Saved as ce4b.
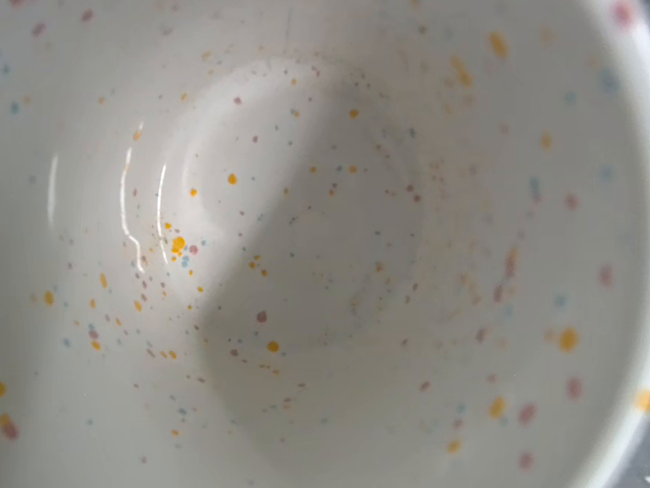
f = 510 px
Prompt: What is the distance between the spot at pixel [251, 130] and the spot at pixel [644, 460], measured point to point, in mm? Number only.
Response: 186

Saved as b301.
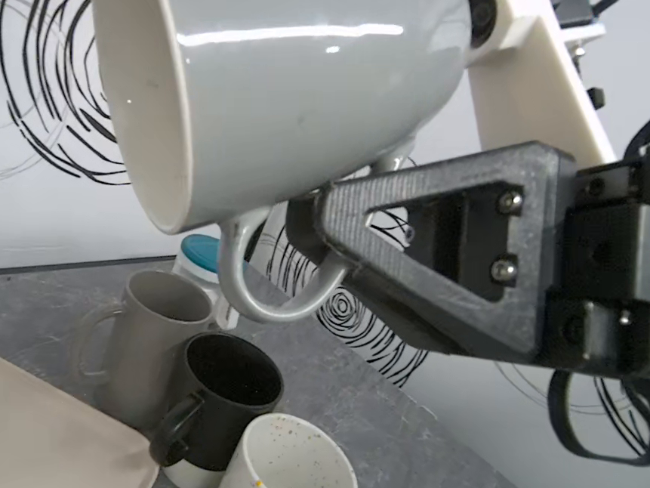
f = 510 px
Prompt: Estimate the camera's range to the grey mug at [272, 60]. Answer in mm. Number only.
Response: 120

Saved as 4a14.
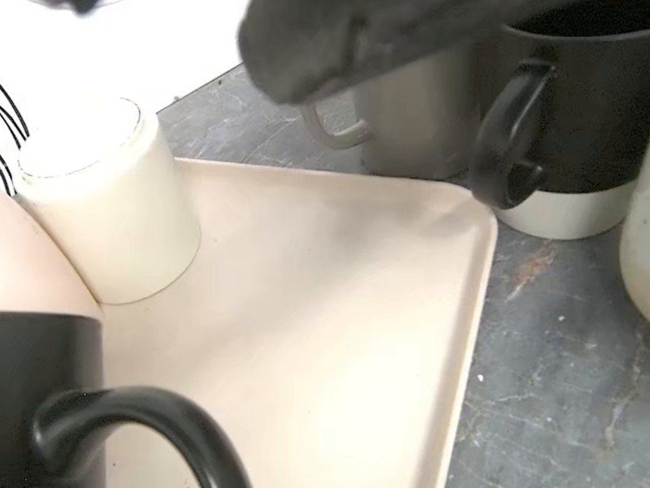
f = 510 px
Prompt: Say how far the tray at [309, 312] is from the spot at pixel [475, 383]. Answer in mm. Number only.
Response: 82

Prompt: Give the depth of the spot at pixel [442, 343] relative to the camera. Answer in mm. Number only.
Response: 238

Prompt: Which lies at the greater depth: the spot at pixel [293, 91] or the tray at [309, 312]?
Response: tray at [309, 312]

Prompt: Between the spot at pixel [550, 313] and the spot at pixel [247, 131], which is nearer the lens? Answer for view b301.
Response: spot at pixel [247, 131]

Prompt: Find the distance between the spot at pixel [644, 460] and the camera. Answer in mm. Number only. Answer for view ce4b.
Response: 207

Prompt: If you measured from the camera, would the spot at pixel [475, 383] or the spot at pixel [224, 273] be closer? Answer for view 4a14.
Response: spot at pixel [475, 383]

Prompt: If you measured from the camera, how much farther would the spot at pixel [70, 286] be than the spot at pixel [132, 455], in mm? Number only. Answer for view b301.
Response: 163

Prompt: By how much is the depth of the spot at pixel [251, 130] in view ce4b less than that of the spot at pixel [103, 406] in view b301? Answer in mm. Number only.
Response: 293

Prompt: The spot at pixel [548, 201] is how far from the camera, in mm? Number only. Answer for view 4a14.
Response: 258

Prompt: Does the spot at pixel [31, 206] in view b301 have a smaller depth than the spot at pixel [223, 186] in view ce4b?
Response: Nope.

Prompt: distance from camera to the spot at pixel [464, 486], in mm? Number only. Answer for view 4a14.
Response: 198

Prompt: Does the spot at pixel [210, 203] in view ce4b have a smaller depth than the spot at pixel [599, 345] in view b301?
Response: Yep.

